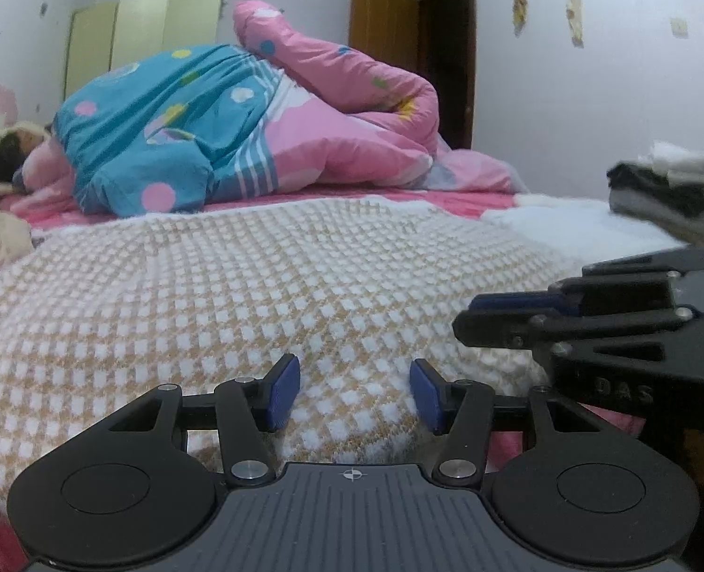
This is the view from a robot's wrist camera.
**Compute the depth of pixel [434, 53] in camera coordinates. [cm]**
231.6 cm

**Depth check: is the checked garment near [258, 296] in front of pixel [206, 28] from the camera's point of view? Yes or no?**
yes

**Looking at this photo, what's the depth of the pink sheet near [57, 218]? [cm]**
54.3 cm

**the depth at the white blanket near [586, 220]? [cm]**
41.5 cm

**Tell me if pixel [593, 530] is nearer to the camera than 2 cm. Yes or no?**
no

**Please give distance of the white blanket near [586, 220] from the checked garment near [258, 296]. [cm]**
45.8 cm

